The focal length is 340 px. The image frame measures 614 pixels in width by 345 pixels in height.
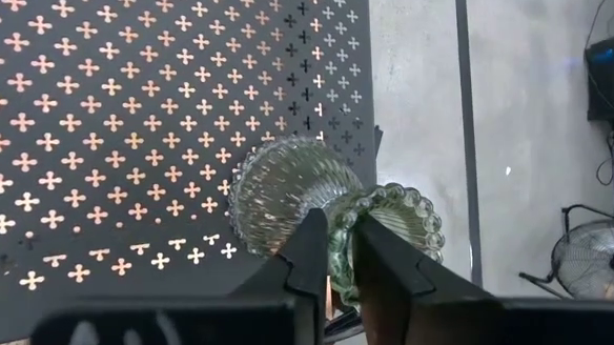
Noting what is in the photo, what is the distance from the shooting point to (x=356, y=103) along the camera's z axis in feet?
0.677

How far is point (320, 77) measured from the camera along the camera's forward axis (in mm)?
196

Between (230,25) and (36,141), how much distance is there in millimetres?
101

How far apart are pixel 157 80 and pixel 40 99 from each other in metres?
0.046

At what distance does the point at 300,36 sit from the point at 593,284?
6.805 ft

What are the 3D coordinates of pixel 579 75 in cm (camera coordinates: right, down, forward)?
(162.2, -57.8, 199.1)

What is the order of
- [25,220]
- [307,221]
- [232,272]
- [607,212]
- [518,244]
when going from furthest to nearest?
1. [607,212]
2. [518,244]
3. [232,272]
4. [25,220]
5. [307,221]

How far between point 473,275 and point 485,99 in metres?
0.844

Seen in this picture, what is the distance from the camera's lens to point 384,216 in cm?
11.3

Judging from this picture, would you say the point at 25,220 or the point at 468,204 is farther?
the point at 468,204

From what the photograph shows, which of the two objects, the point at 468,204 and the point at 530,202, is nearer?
the point at 468,204

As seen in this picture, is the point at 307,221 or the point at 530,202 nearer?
the point at 307,221

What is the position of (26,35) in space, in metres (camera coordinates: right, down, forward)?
(-0.114, -0.056, 0.140)

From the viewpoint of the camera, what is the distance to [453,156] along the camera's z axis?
61.30 inches

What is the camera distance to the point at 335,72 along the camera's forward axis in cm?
20.1

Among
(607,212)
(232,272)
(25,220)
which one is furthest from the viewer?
(607,212)

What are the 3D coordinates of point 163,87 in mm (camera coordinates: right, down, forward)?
(-67, -40, 161)

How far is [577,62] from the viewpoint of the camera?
198.2cm

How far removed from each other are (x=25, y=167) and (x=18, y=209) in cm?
1.7

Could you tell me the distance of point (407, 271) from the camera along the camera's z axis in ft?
0.222

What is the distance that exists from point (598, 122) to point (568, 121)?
1.093 feet

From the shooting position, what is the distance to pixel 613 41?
6.422 ft

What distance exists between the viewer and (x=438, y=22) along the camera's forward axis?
1518 millimetres
